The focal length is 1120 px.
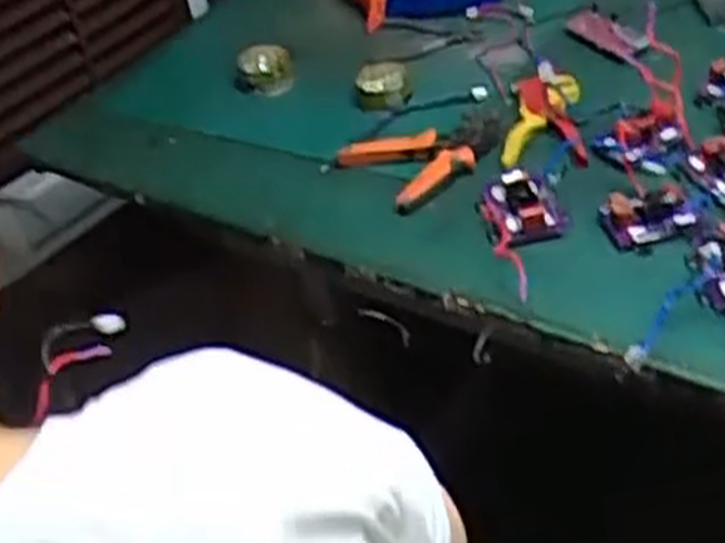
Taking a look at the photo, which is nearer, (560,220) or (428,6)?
(560,220)

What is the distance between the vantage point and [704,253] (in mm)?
1024

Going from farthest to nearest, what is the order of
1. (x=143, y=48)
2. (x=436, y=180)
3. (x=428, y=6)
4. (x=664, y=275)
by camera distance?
1. (x=143, y=48)
2. (x=428, y=6)
3. (x=436, y=180)
4. (x=664, y=275)

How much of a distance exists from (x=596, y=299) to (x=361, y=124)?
0.394 m

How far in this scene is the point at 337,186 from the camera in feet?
3.932

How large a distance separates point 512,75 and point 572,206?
25.2 centimetres

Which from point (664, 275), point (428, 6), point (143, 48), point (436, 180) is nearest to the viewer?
point (664, 275)

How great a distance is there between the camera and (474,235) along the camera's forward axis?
3.960 feet

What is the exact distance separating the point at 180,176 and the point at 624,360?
0.546 meters

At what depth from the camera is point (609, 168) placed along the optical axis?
3.736 ft

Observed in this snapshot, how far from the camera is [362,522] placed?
568mm

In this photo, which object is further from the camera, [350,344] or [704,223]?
[350,344]

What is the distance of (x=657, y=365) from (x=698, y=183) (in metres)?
0.246

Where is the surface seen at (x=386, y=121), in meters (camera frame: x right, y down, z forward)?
(0.028, -0.171, 1.280)

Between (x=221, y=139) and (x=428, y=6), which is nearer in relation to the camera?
(x=221, y=139)

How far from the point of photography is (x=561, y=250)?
1090 mm

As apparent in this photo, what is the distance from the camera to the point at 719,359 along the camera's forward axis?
94.4 cm

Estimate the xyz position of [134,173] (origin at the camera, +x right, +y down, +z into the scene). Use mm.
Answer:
(-251, -108, 1268)

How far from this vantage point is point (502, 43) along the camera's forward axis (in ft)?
4.455

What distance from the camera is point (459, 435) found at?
1.274 m

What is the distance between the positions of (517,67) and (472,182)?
20.7 cm

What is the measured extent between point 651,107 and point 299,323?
0.444 m

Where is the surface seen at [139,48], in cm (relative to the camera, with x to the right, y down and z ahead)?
(-32.6, -32.7, 168.8)
